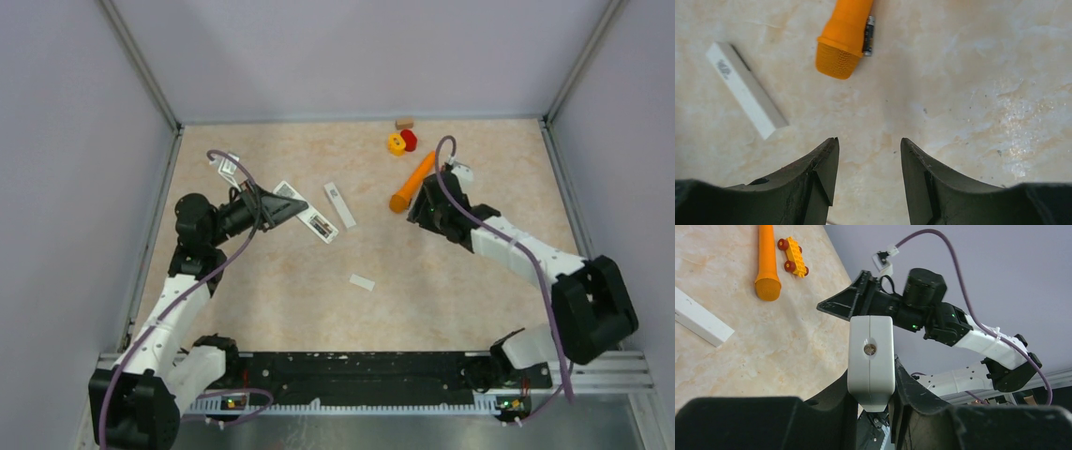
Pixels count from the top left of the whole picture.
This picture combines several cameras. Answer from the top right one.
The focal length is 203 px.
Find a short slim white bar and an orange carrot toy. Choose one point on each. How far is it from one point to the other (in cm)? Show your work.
Short slim white bar: pixel (745, 89), depth ~ 26.8 cm
Orange carrot toy: pixel (846, 33), depth ~ 19.8 cm
Difference in the image plane ~ 15.2 cm
Depth difference = 26.8 - 19.8 = 7.0 cm
Distance = sqrt(difference in the image plane**2 + depth difference**2) = sqrt(15.2**2 + 7.0**2) = 16.7 cm
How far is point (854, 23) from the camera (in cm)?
20.0
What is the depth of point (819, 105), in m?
0.264
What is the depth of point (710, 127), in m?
0.339
